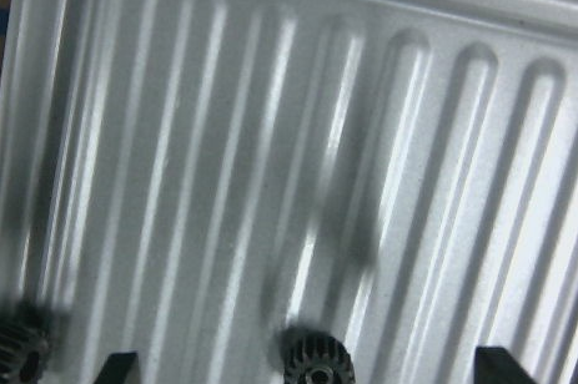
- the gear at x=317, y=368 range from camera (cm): 17.5
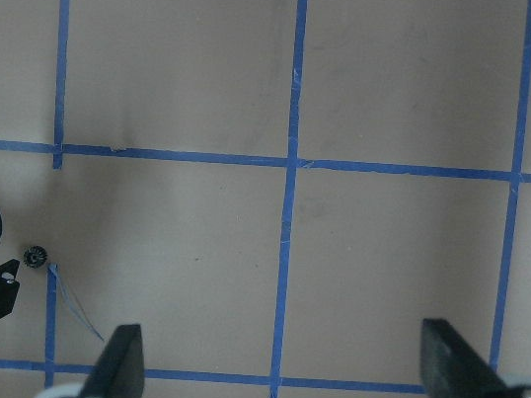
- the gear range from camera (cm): 48.7
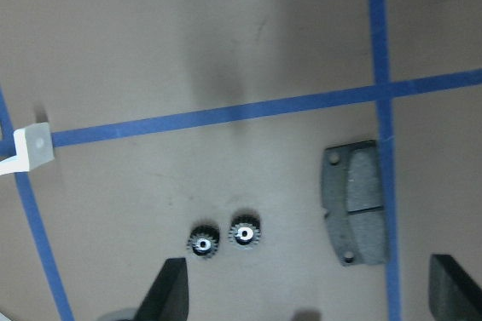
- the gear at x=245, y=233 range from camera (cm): 27.0
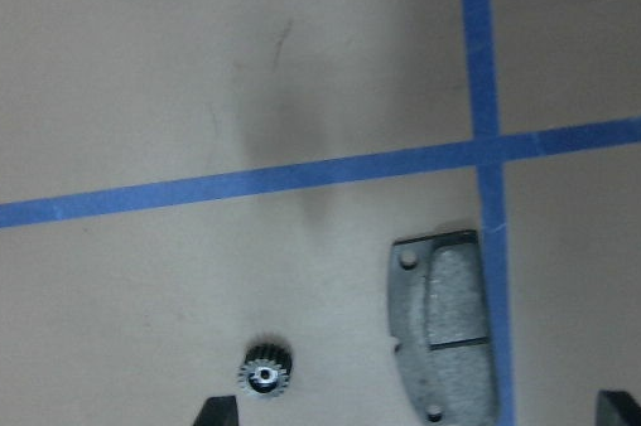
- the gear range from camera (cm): 24.9
